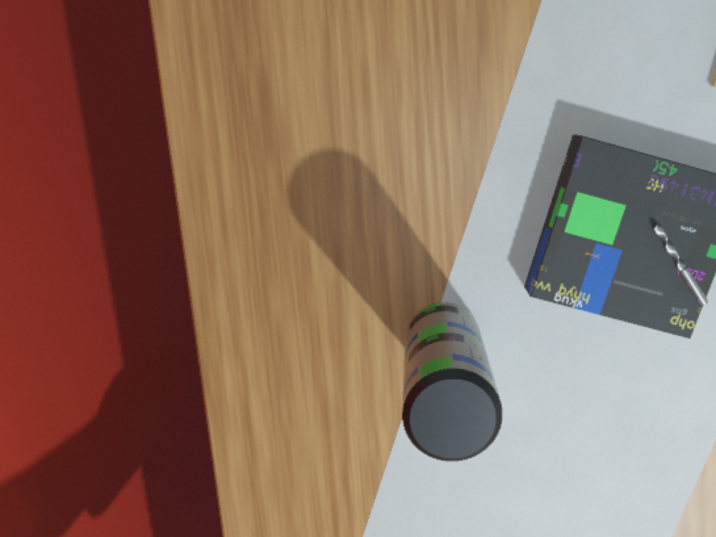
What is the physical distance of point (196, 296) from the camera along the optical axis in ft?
1.606

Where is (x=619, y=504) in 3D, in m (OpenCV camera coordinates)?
(0.198, 0.179, 0.499)

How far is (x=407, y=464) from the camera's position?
19.90 inches

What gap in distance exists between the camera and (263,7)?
0.442 metres

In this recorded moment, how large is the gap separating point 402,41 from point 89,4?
1.771 feet

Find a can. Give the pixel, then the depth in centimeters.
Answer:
(448, 385), 34.7 centimeters

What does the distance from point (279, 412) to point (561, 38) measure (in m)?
0.323

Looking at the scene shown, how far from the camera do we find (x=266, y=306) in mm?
487

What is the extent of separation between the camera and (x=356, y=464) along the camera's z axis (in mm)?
509

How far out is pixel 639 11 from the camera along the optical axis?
0.422m

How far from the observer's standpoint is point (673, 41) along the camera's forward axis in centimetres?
42.4

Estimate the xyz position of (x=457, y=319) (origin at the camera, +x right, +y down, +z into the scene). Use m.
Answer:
(0.065, 0.033, 0.435)

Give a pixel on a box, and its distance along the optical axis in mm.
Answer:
(620, 240), 428 mm

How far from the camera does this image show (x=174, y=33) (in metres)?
0.451
